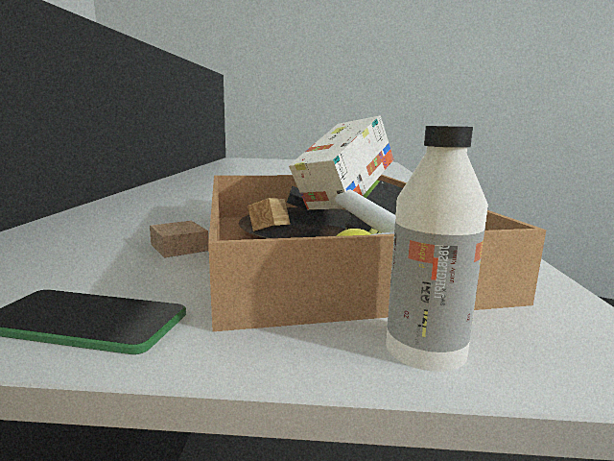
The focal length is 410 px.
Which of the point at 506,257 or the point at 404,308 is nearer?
the point at 404,308

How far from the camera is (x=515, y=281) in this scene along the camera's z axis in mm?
383

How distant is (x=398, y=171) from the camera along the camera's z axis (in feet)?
4.774

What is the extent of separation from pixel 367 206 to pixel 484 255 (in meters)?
0.146

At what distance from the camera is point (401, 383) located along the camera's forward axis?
0.894 feet

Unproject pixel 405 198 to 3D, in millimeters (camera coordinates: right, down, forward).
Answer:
(66, -22, 277)

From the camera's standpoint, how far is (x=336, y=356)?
0.991 feet

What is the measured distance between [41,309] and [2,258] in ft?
0.674

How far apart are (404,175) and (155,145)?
77.0cm

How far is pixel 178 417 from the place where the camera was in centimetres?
26.2

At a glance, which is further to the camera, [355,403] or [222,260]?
[222,260]

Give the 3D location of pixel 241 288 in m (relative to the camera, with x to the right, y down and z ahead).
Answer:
(-0.053, 0.047, 0.329)

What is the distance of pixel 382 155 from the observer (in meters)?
0.591

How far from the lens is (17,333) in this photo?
12.37 inches

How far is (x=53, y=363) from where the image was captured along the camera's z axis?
0.287 meters

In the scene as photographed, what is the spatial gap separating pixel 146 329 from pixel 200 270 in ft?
0.504

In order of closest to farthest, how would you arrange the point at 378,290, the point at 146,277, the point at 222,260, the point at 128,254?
1. the point at 222,260
2. the point at 378,290
3. the point at 146,277
4. the point at 128,254
